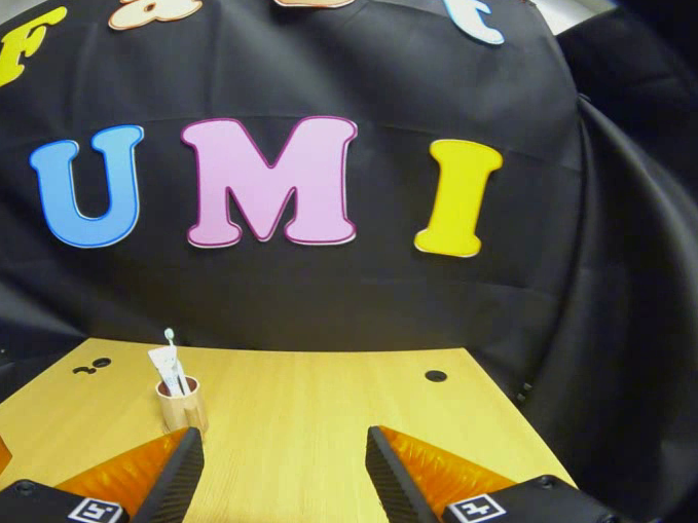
I need to know: is the point at (439, 315) nearer the camera than the point at (299, 114) is?
Answer:
No
From this vantage point, how far off is the point at (87, 304) in centimetres?
Answer:
62.2 cm
Tell me how far it is between the point at (439, 315) and the point at (297, 261). (Unit: centimetres)
Answer:
37.5 cm
